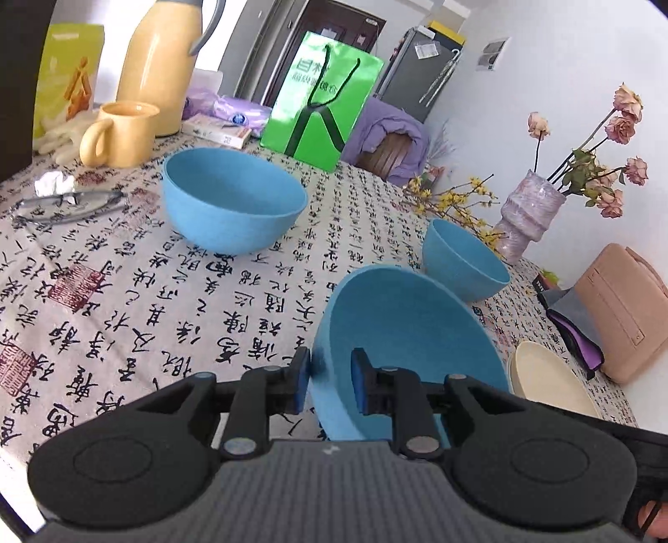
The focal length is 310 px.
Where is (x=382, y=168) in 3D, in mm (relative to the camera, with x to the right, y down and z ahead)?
(205, -454, 1227)

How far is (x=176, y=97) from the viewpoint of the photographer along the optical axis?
429mm

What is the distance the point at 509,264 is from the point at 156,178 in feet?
2.60

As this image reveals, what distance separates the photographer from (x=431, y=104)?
268.9cm

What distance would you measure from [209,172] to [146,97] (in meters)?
0.26

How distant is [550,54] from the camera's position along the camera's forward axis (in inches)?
42.08

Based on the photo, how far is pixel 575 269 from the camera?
80.8 centimetres

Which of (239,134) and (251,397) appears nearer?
(251,397)

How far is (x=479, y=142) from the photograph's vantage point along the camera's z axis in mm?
1688

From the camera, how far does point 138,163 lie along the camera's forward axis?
1.161 ft

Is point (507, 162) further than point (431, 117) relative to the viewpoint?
No

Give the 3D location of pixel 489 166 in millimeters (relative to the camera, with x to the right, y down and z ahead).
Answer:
(882, -633, 1524)

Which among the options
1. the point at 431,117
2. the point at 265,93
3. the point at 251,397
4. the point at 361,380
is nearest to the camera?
the point at 251,397

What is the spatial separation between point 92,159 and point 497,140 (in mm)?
1870

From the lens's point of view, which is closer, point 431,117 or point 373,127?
point 373,127

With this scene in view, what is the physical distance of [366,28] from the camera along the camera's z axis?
3.51m

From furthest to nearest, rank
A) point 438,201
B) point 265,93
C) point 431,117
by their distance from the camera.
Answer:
1. point 265,93
2. point 431,117
3. point 438,201

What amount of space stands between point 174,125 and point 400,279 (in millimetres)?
512

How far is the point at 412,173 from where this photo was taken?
3.949ft

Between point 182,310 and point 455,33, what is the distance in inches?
141.02

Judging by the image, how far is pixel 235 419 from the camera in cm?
6.8

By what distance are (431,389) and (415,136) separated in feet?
4.17

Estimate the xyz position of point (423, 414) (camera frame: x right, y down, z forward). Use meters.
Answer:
(0.023, 0.035, 0.072)
